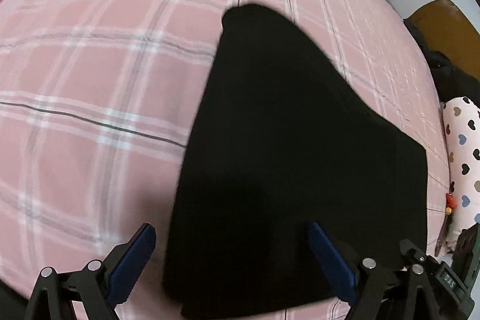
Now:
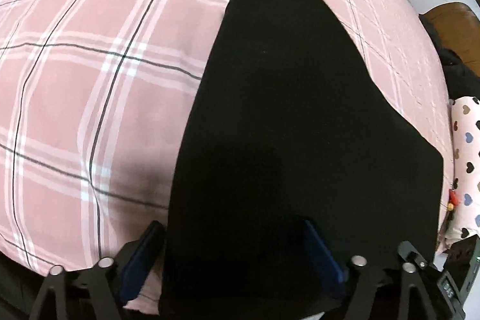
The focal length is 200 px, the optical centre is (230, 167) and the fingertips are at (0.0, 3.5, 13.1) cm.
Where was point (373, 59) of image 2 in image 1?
[358, 88]
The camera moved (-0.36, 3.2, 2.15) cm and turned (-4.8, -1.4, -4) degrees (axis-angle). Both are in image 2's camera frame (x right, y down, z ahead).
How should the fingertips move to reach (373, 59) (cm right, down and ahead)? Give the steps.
In image 1: (358, 88)
Lens distortion: too large to triangulate
Depth ≈ 18.6 cm
Right of the camera ≈ 19.1 cm
Down from the camera ≈ -14.6 cm
Offset = (right, down, depth) − fingertips = (19.1, -14.6, 18.6) − (0.0, 3.5, 13.1) = (19.1, -18.1, 5.5) cm
Between the fingers? no
